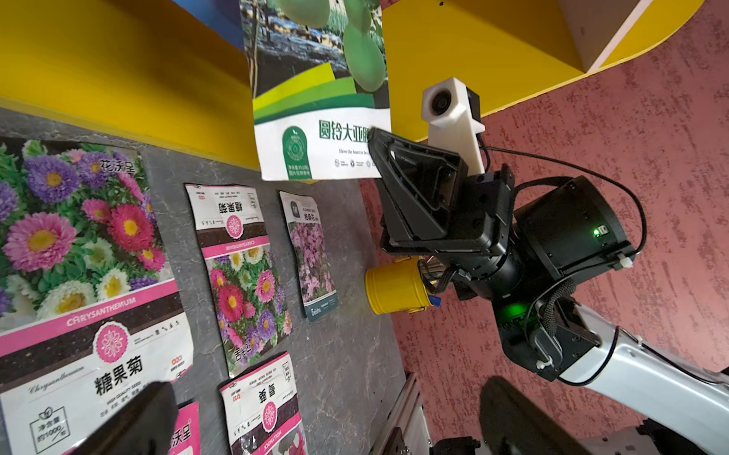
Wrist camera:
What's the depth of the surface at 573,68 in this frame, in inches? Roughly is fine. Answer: 16 in
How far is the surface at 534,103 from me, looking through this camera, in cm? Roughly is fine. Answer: 75 cm
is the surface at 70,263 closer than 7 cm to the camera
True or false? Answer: False
